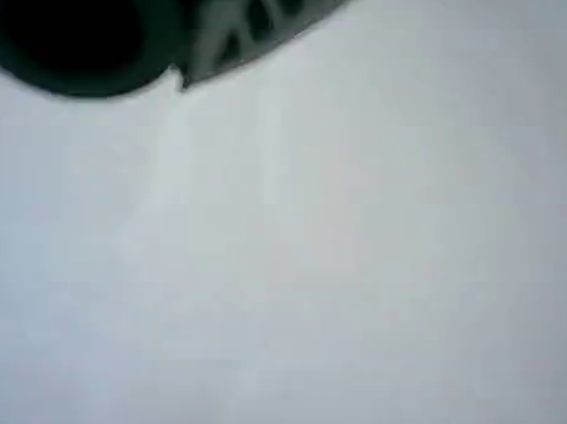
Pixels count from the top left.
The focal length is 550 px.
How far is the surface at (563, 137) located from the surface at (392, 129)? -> approx. 5.9 centimeters
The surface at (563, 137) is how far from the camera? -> approx. 18.8 centimeters
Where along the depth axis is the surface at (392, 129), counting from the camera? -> approx. 19.4 centimeters
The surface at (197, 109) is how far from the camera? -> approx. 20.0 centimeters
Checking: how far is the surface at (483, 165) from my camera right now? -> approx. 19.5 centimeters
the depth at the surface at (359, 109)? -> approx. 19.3 centimeters
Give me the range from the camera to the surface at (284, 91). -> approx. 19.3 centimeters
